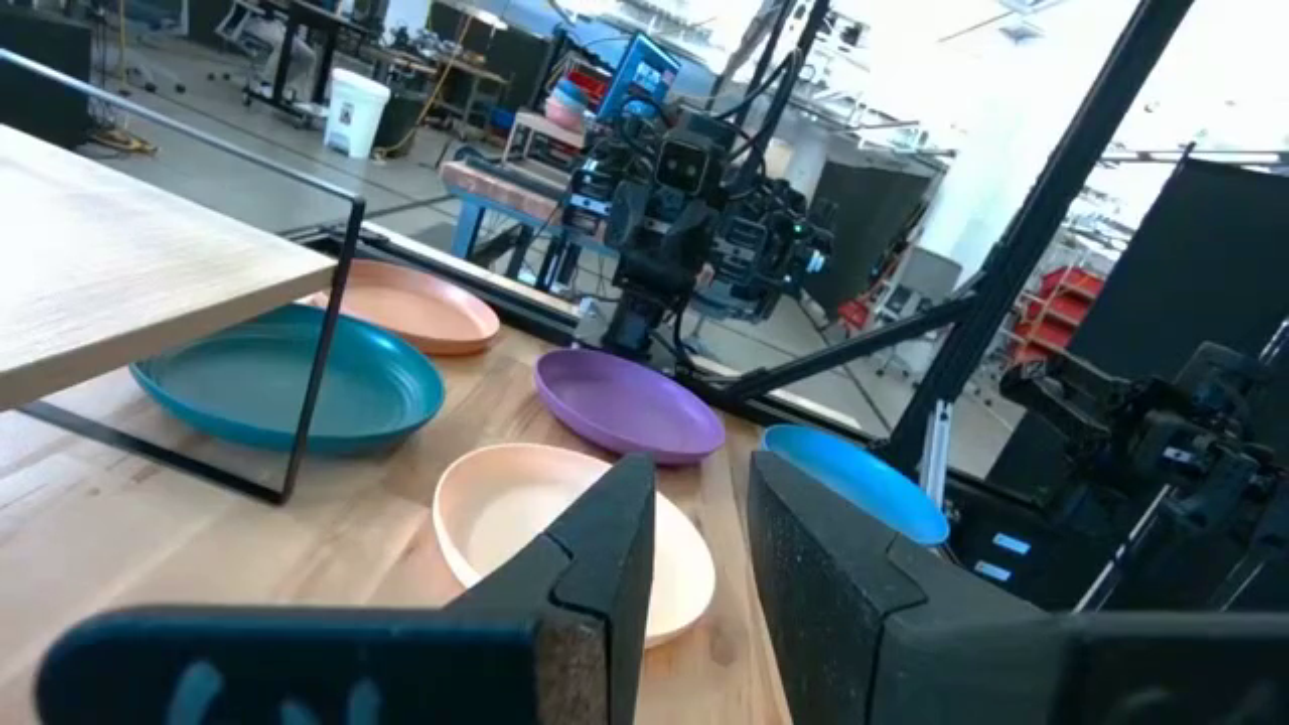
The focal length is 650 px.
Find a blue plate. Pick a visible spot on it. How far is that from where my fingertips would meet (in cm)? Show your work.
Where the fingertips would meet: at (708, 482), depth ~ 11.0 cm
Blue plate: at (852, 472), depth ~ 71.5 cm
Ahead = object depth - fingertip depth = 71.5 - 11.0 = 60.5 cm
Right of the fingertips ~ 21.4 cm
Down from the fingertips ~ 9.5 cm
Total distance = sqrt(ahead**2 + right**2 + down**2) = sqrt(60.5**2 + 21.4**2 + 9.5**2) = 64.9 cm
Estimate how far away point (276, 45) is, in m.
5.004
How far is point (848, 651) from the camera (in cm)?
6.6
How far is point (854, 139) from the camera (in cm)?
433.4
